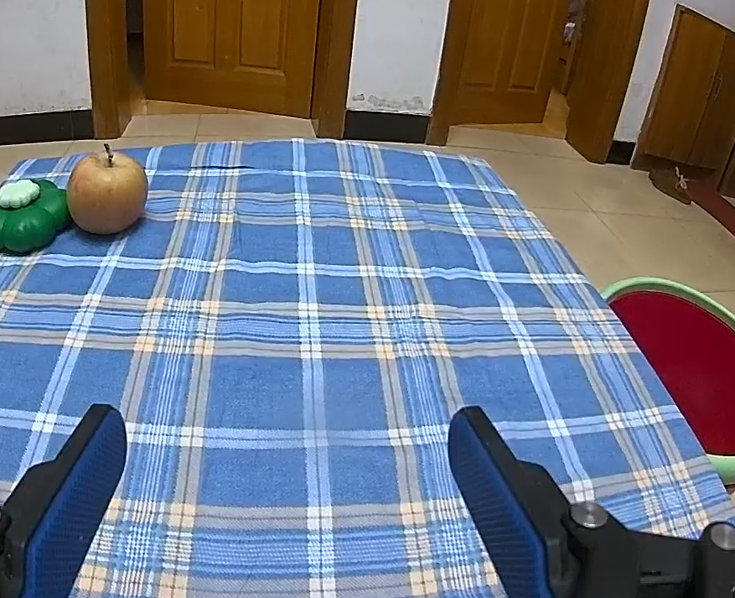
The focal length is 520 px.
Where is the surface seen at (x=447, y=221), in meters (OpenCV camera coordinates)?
(0.076, -0.071, 0.475)

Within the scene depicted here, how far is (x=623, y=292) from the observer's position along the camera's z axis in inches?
18.86

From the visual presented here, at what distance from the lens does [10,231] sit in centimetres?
33.1

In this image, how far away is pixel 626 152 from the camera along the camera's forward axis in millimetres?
2332

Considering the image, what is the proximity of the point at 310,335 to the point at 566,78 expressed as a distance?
3162mm

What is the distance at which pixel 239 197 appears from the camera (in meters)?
0.449

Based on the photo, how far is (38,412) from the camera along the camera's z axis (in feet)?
0.791

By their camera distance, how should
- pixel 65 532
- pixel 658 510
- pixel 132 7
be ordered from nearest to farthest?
pixel 65 532 → pixel 658 510 → pixel 132 7

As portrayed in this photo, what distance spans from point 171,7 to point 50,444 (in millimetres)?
2170

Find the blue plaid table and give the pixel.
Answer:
[299,359]

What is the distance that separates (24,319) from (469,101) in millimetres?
2333

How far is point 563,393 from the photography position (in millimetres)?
326

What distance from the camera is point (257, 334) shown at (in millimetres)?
323

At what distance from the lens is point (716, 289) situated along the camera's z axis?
5.205 feet

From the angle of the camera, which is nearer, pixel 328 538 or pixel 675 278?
pixel 328 538

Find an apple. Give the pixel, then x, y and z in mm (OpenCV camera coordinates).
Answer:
(106, 191), at (-195, -81, 347)

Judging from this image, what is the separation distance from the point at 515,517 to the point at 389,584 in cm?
15.9

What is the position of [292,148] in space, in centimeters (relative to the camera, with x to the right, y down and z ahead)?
(-7.8, -16.1, 52.9)

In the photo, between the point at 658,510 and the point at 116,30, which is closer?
the point at 658,510
